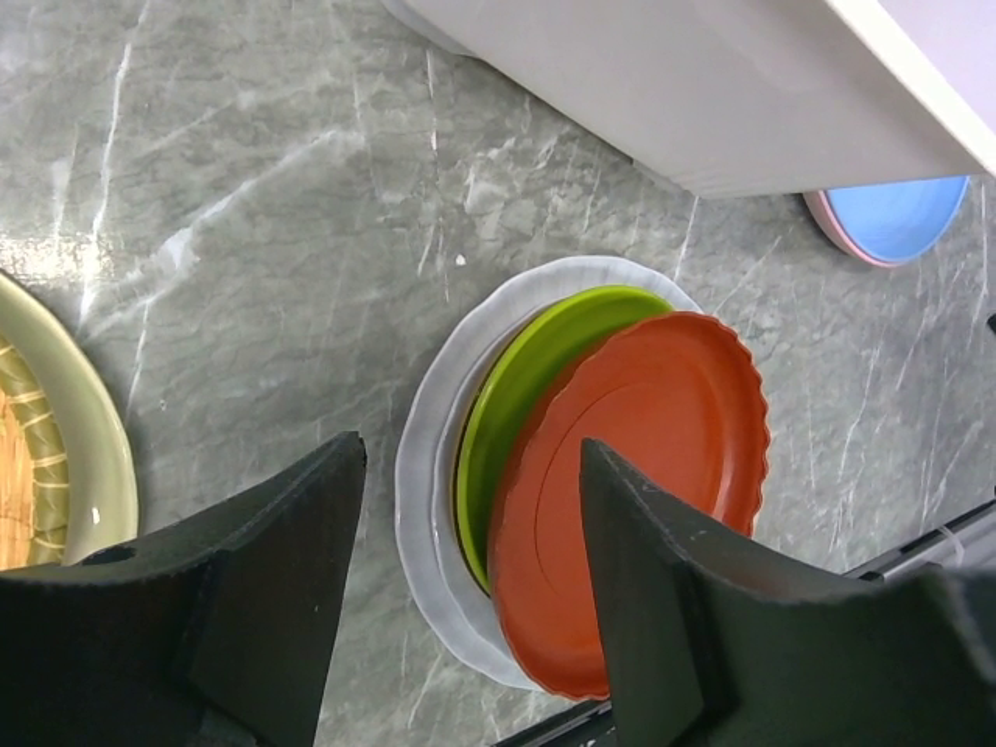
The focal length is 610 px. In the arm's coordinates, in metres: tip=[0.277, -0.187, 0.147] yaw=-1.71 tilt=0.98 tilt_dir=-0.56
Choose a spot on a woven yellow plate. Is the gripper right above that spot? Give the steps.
Woven yellow plate: at (67, 470)
Spot straight below the gripper: (321, 411)
Gap right in the picture ≈ -0.091 m
Gap up in the picture ≈ -0.015 m
Picture right, in the arm's axes = (cos(yaw), sin(yaw)) = (cos(-1.71), sin(-1.71)) = (-0.139, -0.990)
Picture up, in the arm's axes = (-sin(yaw), cos(yaw)) = (0.990, -0.139)
Move = gap right · picture right + gap up · picture up = -0.091 · (-0.139, -0.990) + (-0.015) · (0.990, -0.139) = (-0.002, 0.092) m
Target = tip + move = (0.277, -0.187) + (-0.002, 0.092) = (0.275, -0.095) m
Length of the move = √((-0.002)² + 0.092²) = 0.092 m
Lined up (within 0.02 m)? 0.092 ≥ 0.02, so no
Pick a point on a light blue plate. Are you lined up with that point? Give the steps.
Light blue plate: at (894, 221)
Spot straight below the gripper: (321, 411)
Gap right in the picture ≈ 0.414 m
Gap up in the picture ≈ 0.131 m
Picture right, in the arm's axes = (cos(yaw), sin(yaw)) = (cos(-1.71), sin(-1.71)) = (-0.139, -0.990)
Picture up, in the arm's axes = (-sin(yaw), cos(yaw)) = (0.990, -0.139)
Move = gap right · picture right + gap up · picture up = 0.414 · (-0.139, -0.990) + 0.131 · (0.990, -0.139) = (0.072, -0.428) m
Target = tip + move = (0.277, -0.187) + (0.072, -0.428) = (0.349, -0.615) m
Length of the move = √(0.072² + (-0.428)²) = 0.434 m
Lined up (within 0.02 m)? 0.434 ≥ 0.02, so no
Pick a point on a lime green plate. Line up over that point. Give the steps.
Lime green plate: at (585, 318)
Spot straight below the gripper: (321, 411)
Gap right in the picture ≈ 0.087 m
Gap up in the picture ≈ 0.040 m
Picture right, in the arm's axes = (cos(yaw), sin(yaw)) = (cos(-1.71), sin(-1.71)) = (-0.139, -0.990)
Picture up, in the arm's axes = (-sin(yaw), cos(yaw)) = (0.990, -0.139)
Move = gap right · picture right + gap up · picture up = 0.087 · (-0.139, -0.990) + 0.040 · (0.990, -0.139) = (0.028, -0.092) m
Target = tip + move = (0.277, -0.187) + (0.028, -0.092) = (0.305, -0.279) m
Length of the move = √(0.028² + (-0.092)²) = 0.096 m
Lined up already (within 0.02 m)? 0.096 ≥ 0.02, so no
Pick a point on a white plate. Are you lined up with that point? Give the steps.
White plate: at (458, 610)
Spot straight below the gripper: (321, 411)
Gap right in the picture ≈ 0.045 m
Gap up in the picture ≈ -0.082 m
Picture right, in the arm's axes = (cos(yaw), sin(yaw)) = (cos(-1.71), sin(-1.71)) = (-0.139, -0.990)
Picture up, in the arm's axes = (-sin(yaw), cos(yaw)) = (0.990, -0.139)
Move = gap right · picture right + gap up · picture up = 0.045 · (-0.139, -0.990) + (-0.082) · (0.990, -0.139) = (-0.087, -0.033) m
Target = tip + move = (0.277, -0.187) + (-0.087, -0.033) = (0.190, -0.220) m
Length of the move = √((-0.087)² + (-0.033)²) = 0.093 m
Lined up (within 0.02 m)? 0.093 ≥ 0.02, so no
